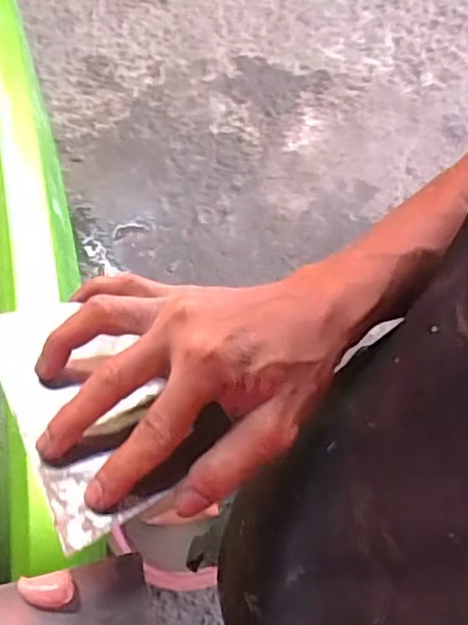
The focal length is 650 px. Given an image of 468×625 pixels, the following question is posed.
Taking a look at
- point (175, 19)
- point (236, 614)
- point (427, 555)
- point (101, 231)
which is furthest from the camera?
point (175, 19)

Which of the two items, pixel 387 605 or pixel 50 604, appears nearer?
pixel 387 605

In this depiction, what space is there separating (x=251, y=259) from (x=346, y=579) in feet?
4.160

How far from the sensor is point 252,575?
35.7 cm

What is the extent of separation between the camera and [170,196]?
1.596 m

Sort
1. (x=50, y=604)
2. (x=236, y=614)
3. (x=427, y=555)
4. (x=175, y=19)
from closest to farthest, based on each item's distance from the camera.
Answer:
1. (x=427, y=555)
2. (x=50, y=604)
3. (x=236, y=614)
4. (x=175, y=19)

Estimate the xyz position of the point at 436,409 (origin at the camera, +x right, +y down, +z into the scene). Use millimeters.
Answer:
(81, 40, 272)

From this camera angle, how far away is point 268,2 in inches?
74.37

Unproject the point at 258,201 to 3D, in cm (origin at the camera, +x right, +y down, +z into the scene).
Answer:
(5.3, -26.0, 160.5)

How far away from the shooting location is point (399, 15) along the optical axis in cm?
192.9

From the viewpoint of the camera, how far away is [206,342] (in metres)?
0.297

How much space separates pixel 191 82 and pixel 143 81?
126 mm

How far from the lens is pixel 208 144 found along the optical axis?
5.495 ft

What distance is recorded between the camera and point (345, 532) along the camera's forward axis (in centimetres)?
29.7

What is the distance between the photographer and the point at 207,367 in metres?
0.292

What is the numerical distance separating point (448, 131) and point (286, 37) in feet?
1.639

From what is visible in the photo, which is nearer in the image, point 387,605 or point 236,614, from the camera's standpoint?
point 387,605

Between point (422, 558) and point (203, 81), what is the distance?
1.666m

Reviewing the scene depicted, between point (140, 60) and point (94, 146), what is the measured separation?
304mm

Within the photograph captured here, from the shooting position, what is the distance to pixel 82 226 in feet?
5.054

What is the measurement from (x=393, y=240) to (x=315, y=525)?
16.1cm

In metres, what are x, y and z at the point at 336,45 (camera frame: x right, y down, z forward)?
(0.266, -0.703, 1.850)
